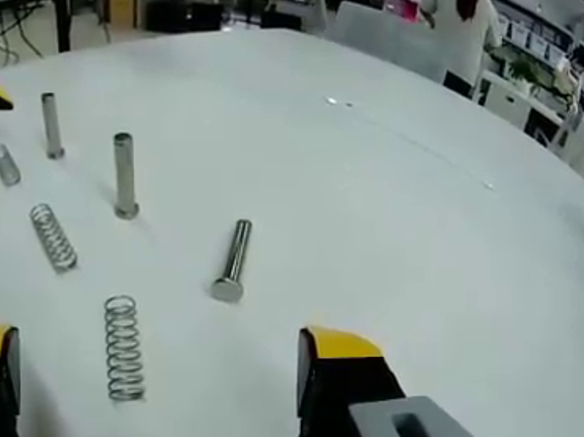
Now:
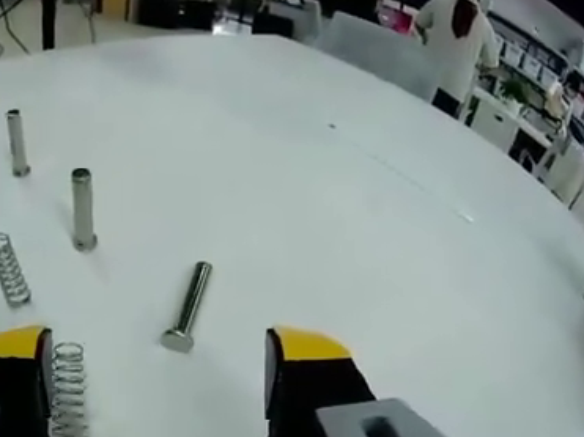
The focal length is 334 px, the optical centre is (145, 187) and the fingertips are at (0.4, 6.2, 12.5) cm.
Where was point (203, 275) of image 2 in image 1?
[244, 231]
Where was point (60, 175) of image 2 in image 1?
[95, 155]
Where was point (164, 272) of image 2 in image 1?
[206, 232]
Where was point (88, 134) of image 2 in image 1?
[118, 120]
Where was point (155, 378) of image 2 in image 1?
[207, 327]
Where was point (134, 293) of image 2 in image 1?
[179, 251]
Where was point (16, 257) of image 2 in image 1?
[60, 224]
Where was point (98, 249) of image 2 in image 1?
[140, 216]
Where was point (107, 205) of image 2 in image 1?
[145, 181]
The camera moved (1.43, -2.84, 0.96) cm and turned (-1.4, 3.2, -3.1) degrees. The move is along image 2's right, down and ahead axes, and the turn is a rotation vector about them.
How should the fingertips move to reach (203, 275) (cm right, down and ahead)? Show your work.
Match in image 1: (244, 231)
Lens distortion: small
With the camera's turn undone = (244, 231) rotated by (1.4, -3.2, 3.1) degrees = (222, 227)
Shift in y = 227 - 275 = -48 px
Pixels from centre = 227 - 187 = 40 px
Depth = (focal length * move down - pixels from centre * move ahead) / shift = (334 * (-2.84) - 40 * 0.96) / (-48) = (-948.56 - 38.4) / (-48) = -986.96 / (-48) = 20.6 cm
Right of the camera: about 3.7 cm
Down from the camera: about 5.6 cm
From the fingertips = (right, down, depth) - fingertips = (3.7, 5.6, 20.6) - (0.4, 6.2, 12.5) = (3.3, -0.6, 8.1) cm
Would the fingertips close on that exact spot? no
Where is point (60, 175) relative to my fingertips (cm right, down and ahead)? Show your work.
Match in image 1: (95, 155)
Lens distortion: small
With the camera's turn undone = (95, 155) rotated by (1.4, -3.2, 3.1) degrees = (78, 143)
Shift in y = 143 - 175 = -32 px
Pixels from centre = 143 - 187 = -44 px
Depth = (focal length * move down - pixels from centre * move ahead) / shift = (334 * (-2.84) - (-44) * 0.96) / (-32) = (-948.56 - (-42.24)) / (-32) = -906.32 / (-32) = 28.3 cm
Right of the camera: about -7.4 cm
Down from the camera: about -1.1 cm
From the fingertips = (right, down, depth) - fingertips = (-7.4, -1.1, 28.3) - (0.4, 6.2, 12.5) = (-7.8, -7.3, 15.8) cm
Would the fingertips close on that exact spot? no
